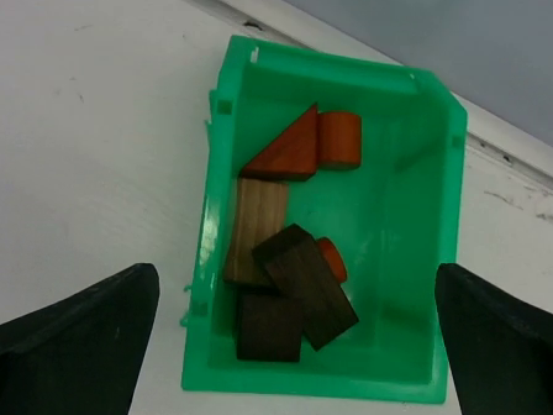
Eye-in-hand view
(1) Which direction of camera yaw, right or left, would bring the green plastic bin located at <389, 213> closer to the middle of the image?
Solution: Right
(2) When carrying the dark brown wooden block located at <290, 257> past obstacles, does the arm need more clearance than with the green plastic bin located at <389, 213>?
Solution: No
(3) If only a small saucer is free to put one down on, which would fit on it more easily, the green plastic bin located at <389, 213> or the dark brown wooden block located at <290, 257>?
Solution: The dark brown wooden block
